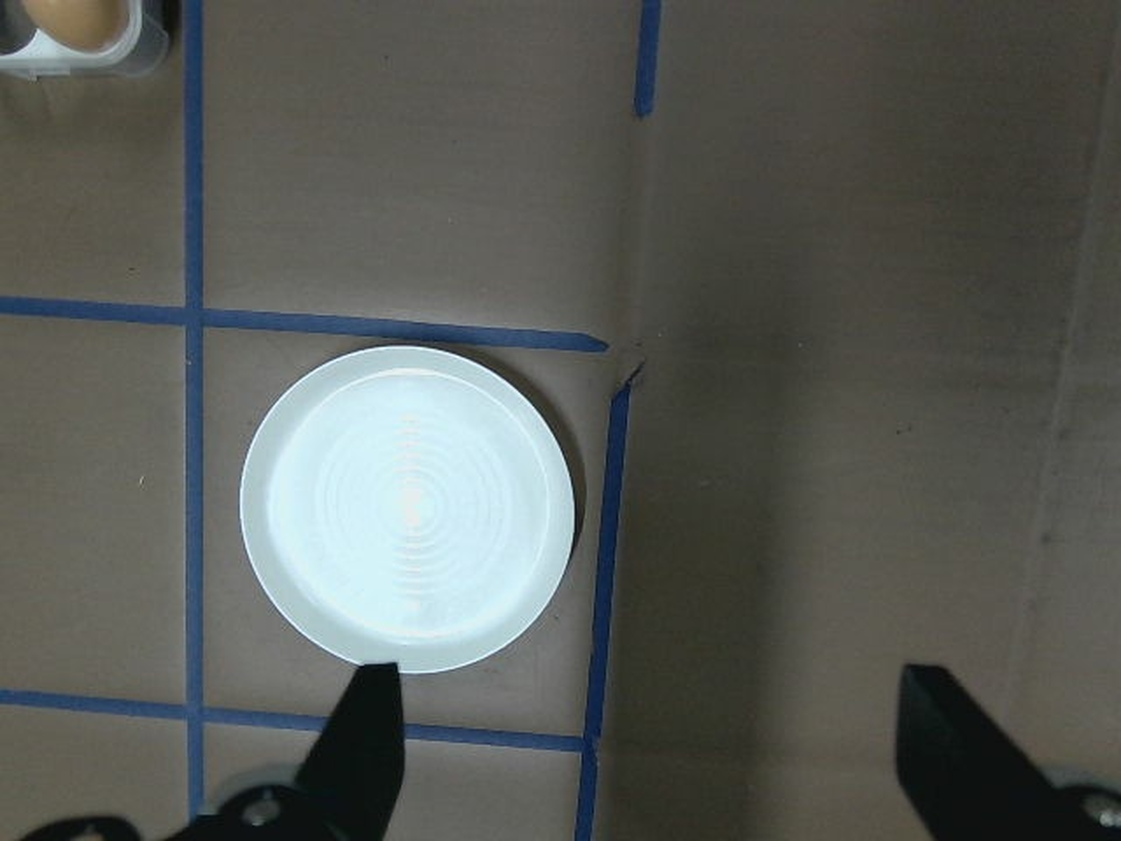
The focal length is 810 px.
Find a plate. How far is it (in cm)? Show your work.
Location: (407, 508)
Edge pixels: (240, 476), (572, 540)
Span in pixels = √((572 − 240)² + (540 − 476)²) = 338 px
Real span ≈ 18.3 cm
Depth = focal length × real span ÷ span in pixels = 810 × 18.3 ÷ 338 = 43.9 cm
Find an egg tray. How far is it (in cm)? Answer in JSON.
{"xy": [63, 53], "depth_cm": 39.2}
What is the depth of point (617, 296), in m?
0.431
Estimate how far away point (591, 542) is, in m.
0.451
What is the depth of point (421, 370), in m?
0.432
